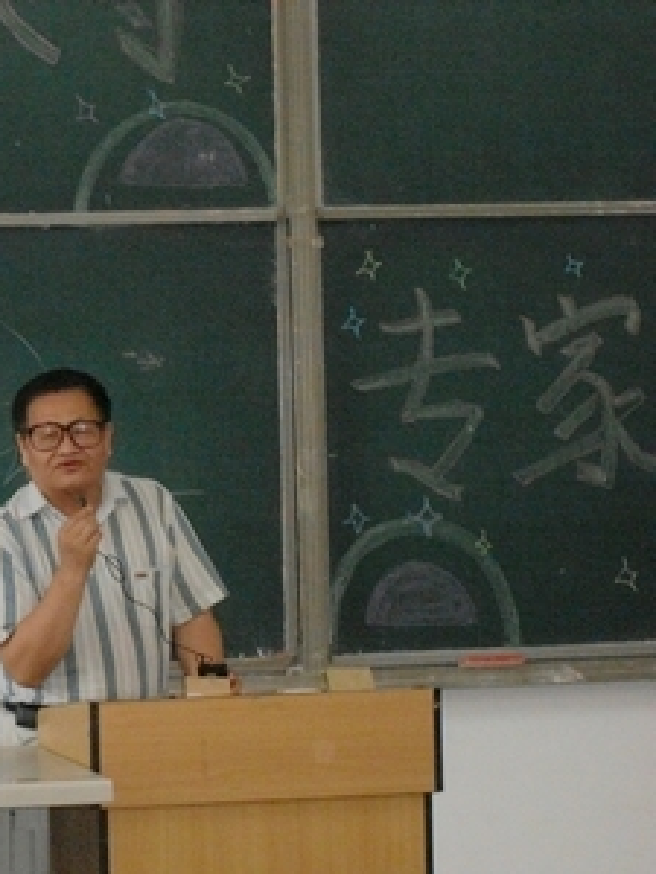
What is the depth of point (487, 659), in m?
8.13
